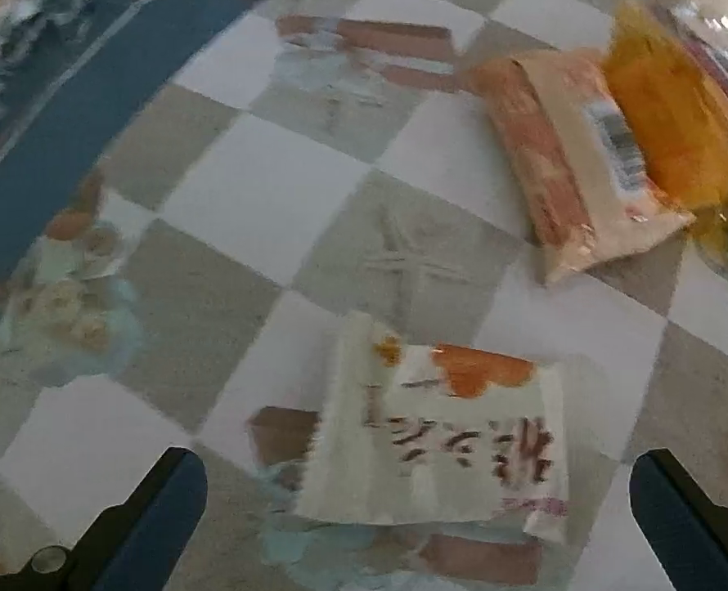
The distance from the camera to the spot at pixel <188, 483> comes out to 9.5 centimeters.
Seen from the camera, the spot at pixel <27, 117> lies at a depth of 22.3 centimeters.
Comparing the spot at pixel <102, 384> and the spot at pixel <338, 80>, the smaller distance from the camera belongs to the spot at pixel <102, 384>.
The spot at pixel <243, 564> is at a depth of 14.3 centimeters.
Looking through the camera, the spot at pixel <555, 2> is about 23.6 centimeters away.
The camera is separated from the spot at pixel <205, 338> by 17.3 centimeters.
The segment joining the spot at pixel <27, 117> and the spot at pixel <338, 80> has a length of 17.9 centimeters.
